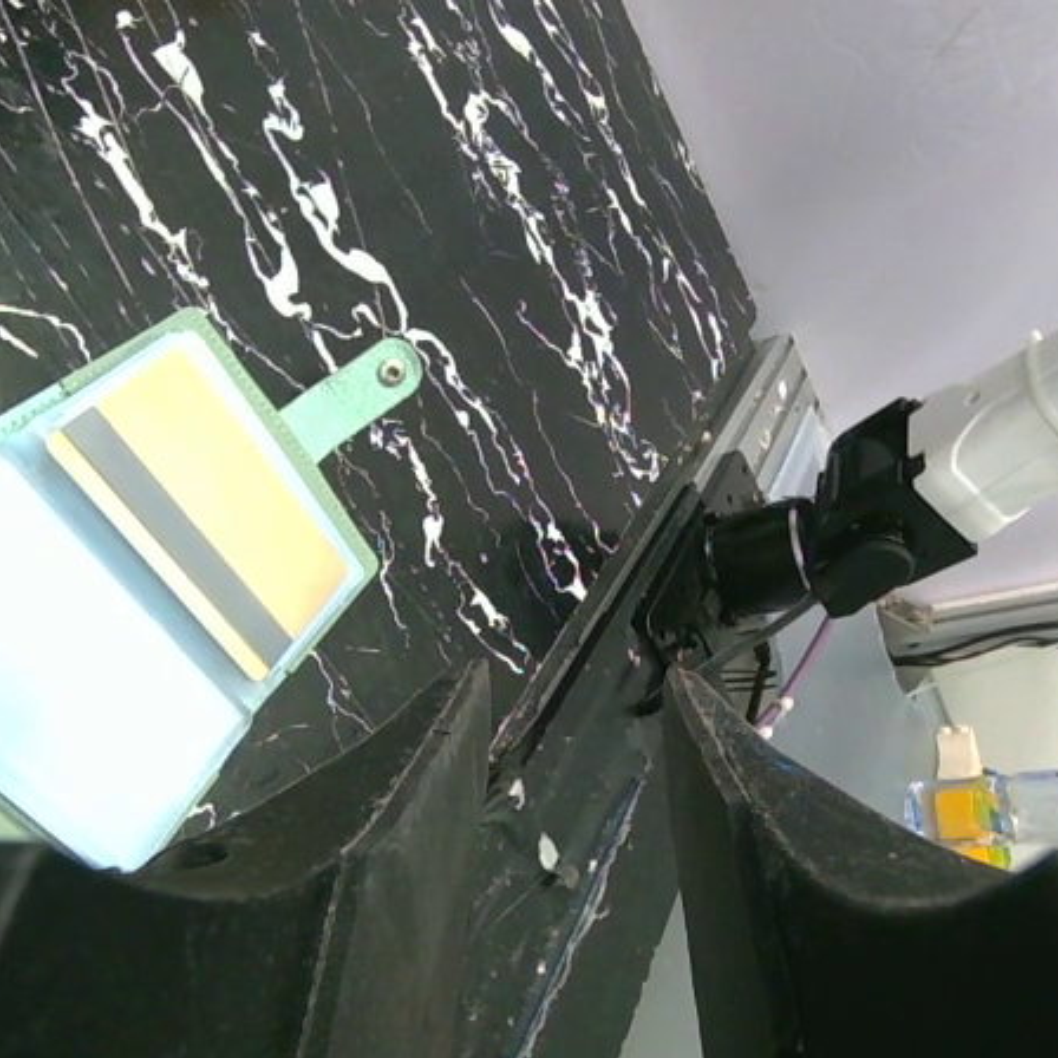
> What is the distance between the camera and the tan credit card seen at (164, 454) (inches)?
Roughly 10.1 in.
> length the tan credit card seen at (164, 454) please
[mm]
Around 85 mm long.
